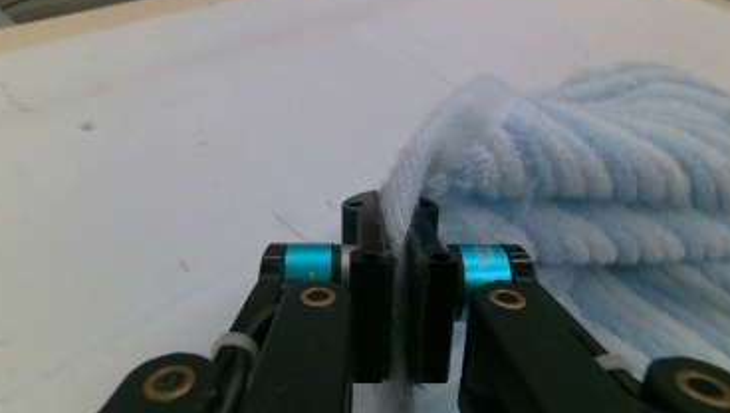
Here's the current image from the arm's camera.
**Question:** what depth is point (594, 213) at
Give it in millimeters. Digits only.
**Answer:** 160

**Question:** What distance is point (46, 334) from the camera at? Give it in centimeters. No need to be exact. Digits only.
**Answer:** 14

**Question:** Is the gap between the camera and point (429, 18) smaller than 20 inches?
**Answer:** Yes

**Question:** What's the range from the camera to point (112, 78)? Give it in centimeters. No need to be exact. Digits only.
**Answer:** 23

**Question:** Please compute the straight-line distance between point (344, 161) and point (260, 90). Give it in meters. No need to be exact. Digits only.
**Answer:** 0.07

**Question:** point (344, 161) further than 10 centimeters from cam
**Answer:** Yes

